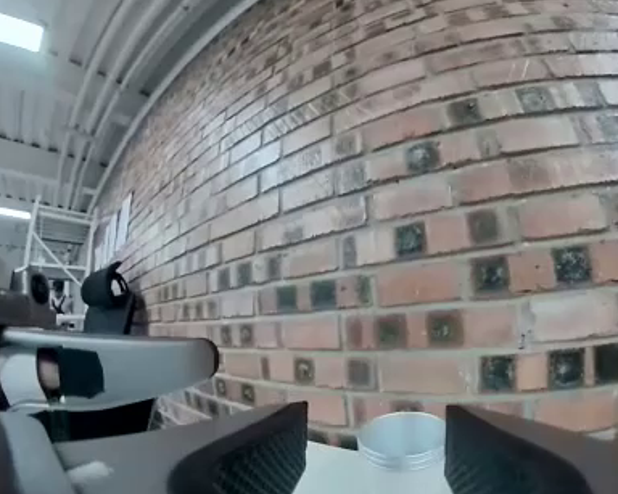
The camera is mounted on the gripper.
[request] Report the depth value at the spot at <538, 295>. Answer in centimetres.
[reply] 18.2 cm
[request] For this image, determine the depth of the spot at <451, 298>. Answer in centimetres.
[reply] 24.4 cm
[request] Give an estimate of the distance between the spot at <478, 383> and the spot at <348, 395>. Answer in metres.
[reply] 0.180 m
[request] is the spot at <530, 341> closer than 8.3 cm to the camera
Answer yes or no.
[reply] No
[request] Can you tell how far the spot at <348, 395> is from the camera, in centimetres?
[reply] 30.0 cm
